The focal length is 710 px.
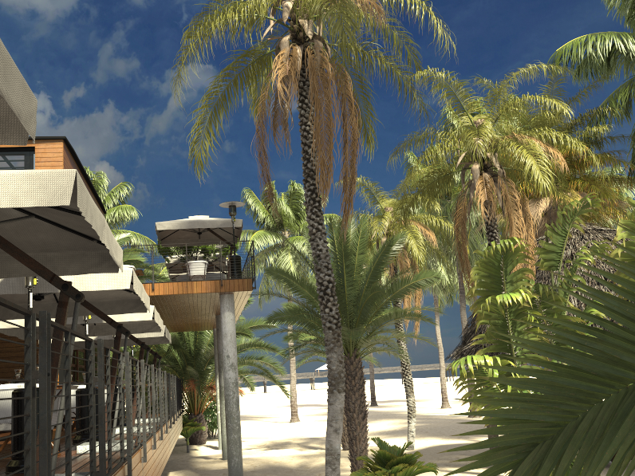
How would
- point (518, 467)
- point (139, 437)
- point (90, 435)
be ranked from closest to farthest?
point (518, 467) < point (90, 435) < point (139, 437)

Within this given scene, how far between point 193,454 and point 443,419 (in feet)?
57.2

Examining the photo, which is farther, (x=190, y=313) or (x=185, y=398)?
(x=185, y=398)

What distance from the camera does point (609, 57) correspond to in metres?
23.8

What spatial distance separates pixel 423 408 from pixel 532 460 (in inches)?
2097

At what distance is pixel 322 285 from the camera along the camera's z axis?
1511 centimetres

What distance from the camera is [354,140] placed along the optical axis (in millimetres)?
15197

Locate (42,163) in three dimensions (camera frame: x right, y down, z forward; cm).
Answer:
(-690, -186, 1759)

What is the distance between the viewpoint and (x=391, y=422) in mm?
38901

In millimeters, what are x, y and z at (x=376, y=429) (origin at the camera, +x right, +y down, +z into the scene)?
(2884, 9439, 34816)

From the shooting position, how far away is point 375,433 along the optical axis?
3249 centimetres

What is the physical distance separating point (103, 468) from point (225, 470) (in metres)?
15.9

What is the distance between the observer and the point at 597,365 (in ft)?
4.35

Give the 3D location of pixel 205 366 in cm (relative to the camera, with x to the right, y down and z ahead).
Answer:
(-492, 564, 3082)

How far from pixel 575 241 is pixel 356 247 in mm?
5959

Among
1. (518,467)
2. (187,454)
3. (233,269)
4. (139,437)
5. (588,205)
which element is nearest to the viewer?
(518,467)

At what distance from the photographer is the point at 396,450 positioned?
1204 cm

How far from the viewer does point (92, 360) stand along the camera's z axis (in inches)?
184

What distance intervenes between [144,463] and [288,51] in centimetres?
975

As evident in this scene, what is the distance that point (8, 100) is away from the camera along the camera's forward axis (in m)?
2.50

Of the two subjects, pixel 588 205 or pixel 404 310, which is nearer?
pixel 588 205

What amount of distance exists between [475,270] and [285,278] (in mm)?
9043
